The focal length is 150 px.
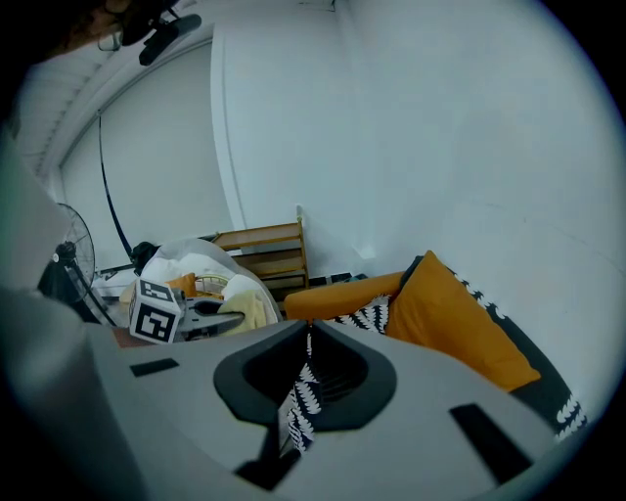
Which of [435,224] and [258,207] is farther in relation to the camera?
[258,207]

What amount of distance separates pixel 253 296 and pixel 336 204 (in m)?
1.043

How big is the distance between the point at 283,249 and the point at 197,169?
3.462ft

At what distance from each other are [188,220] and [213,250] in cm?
97.8

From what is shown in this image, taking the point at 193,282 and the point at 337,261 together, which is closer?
the point at 193,282

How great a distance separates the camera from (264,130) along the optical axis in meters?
0.861

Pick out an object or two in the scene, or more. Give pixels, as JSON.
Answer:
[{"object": "orange cushion", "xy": [449, 314]}]

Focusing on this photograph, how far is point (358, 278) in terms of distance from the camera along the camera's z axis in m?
1.045

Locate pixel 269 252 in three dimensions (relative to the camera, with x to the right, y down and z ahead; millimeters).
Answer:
(-382, 52, 1251)

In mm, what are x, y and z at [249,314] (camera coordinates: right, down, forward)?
(-126, 134, 265)

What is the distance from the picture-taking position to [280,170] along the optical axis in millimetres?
1004

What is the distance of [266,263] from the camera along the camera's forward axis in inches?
43.78

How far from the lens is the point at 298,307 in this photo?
0.617 m

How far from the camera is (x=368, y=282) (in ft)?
2.128

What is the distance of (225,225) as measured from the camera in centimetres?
125.4

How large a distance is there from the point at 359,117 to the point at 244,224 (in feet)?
4.001

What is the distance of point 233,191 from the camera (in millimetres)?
1008

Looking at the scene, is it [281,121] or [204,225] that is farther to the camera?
[204,225]
